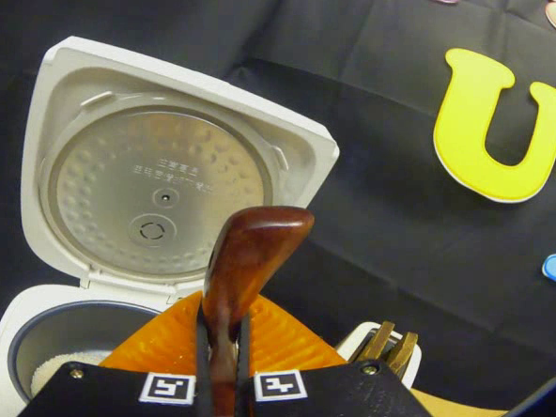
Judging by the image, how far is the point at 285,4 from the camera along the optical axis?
732mm

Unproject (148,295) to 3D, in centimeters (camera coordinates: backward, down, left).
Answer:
(-30.2, 11.5, 13.6)

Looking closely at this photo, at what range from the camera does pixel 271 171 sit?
0.269 meters

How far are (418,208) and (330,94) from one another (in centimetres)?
36.8

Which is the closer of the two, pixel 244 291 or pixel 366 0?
pixel 244 291

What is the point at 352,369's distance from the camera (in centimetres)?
7.5

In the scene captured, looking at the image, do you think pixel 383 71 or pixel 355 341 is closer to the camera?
pixel 355 341

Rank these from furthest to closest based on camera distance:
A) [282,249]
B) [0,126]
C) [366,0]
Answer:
1. [366,0]
2. [0,126]
3. [282,249]

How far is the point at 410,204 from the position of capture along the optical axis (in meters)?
0.621

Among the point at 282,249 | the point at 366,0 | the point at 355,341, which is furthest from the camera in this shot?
the point at 366,0

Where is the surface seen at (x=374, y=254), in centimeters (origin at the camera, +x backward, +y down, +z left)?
(-65.5, 12.4, -22.0)

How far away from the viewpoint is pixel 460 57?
0.530 m

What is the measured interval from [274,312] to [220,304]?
0.086 ft

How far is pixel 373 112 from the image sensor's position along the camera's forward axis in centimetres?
64.1

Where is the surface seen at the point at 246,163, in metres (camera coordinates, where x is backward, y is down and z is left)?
(-0.264, -0.044, 0.027)

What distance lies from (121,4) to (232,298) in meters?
0.748

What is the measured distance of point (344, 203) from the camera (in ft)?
2.236

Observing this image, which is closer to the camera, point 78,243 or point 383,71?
point 78,243

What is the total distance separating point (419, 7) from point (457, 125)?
37.6cm

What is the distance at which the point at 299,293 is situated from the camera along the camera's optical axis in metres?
0.729

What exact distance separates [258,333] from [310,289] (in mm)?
648

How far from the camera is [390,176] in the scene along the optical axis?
2.086 ft

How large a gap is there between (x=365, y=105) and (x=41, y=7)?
77.5cm
